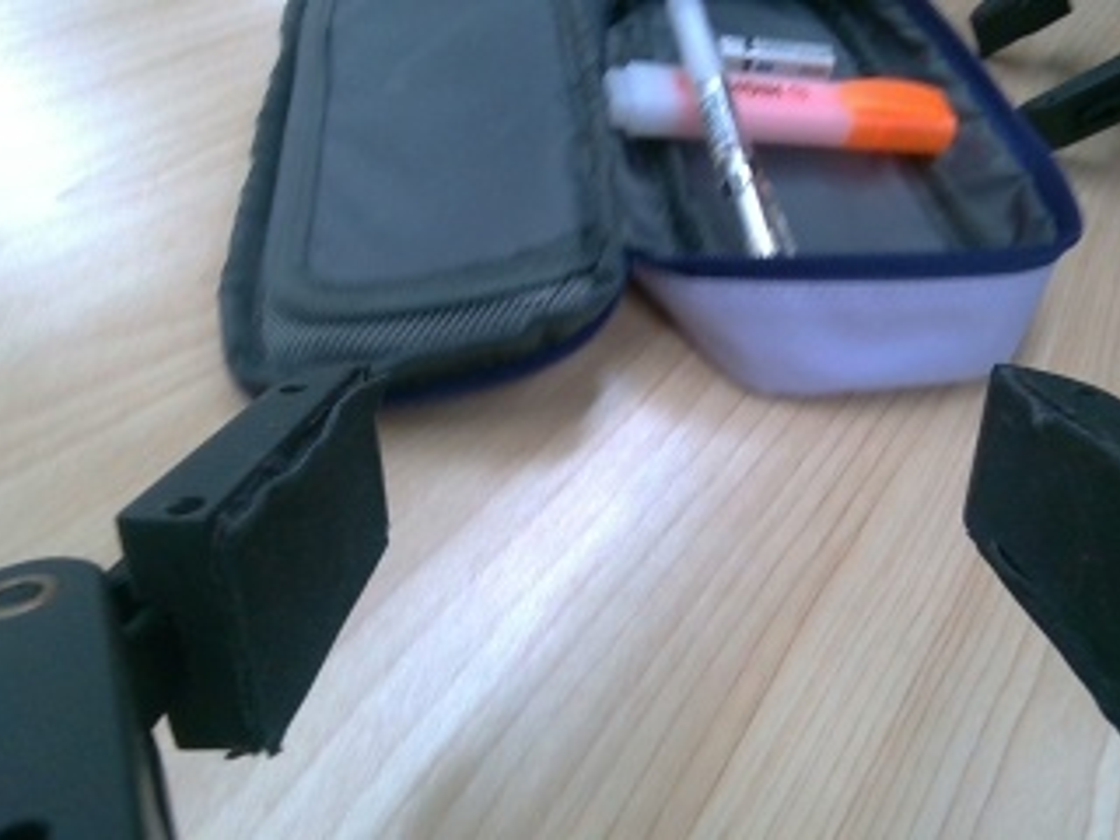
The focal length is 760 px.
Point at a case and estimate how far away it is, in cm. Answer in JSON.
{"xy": [456, 215], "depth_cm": 19.9}
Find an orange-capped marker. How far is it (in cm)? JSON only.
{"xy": [862, 113], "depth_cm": 25.4}
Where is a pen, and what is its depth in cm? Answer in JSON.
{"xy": [768, 236], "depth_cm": 21.2}
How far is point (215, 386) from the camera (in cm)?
18.6
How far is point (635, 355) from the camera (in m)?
0.212
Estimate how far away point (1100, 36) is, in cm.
38.4
